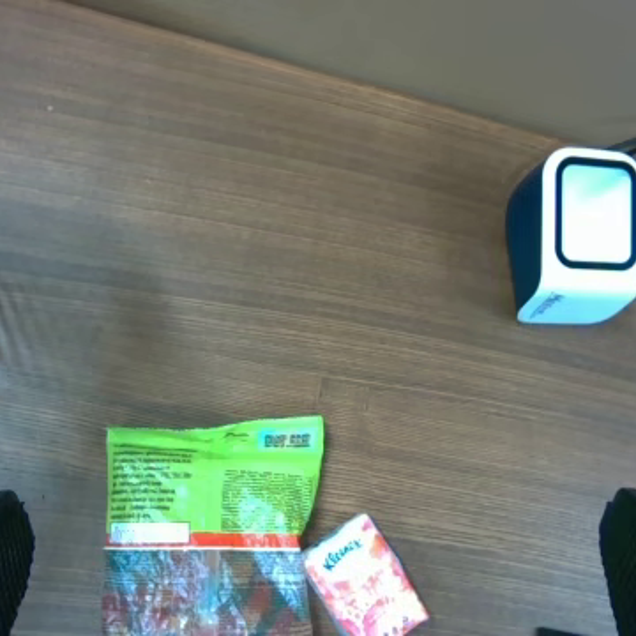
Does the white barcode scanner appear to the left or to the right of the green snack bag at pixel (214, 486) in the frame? Right.
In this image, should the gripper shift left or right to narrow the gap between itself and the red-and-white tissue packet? Right.
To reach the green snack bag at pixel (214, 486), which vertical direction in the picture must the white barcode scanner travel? Down.
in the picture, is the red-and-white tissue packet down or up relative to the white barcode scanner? Down.
